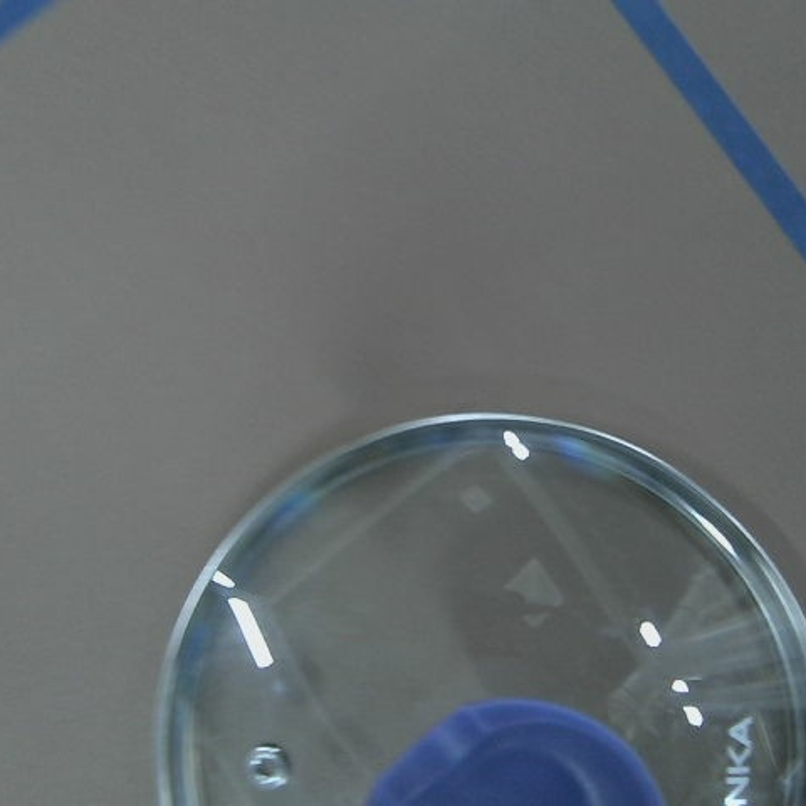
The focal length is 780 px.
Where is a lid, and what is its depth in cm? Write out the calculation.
Position in the image: (481, 605)
Edge pixels: (183, 610), (798, 610)
Apparent span = 798 - 183 = 615 px
Real span ~ 16.6 cm
Depth = focal length * real span / apparent span = 780 * 16.6 / 615 = 21.1 cm
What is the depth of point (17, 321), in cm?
21.4
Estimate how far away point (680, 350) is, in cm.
21.3
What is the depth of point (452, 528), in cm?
21.2
